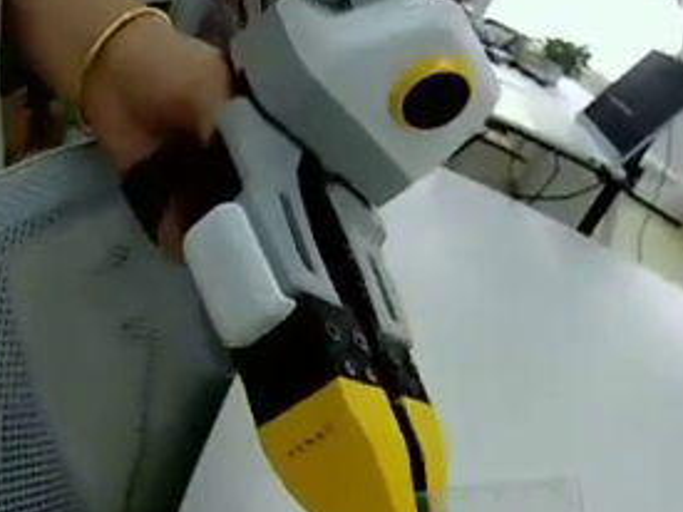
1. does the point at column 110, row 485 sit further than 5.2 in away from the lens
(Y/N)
Y
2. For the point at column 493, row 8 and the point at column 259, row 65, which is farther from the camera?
point at column 493, row 8
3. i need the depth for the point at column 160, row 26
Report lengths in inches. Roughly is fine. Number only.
7
